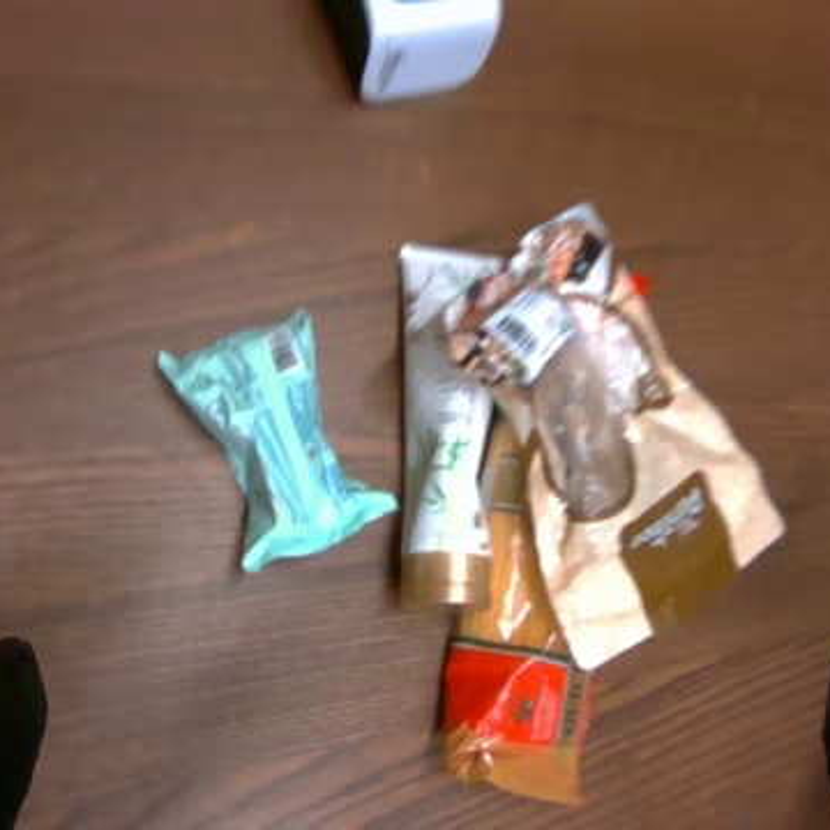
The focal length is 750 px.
For the fingers to line up with the cream tube near (448, 402), the hand should shift 14 mm to the right.
To be level with the teal packet near (243, 381), the gripper must still advance 277 mm.
Measured along the approach axis, the fingertips are short of the cream tube near (448, 402) by 298 mm.
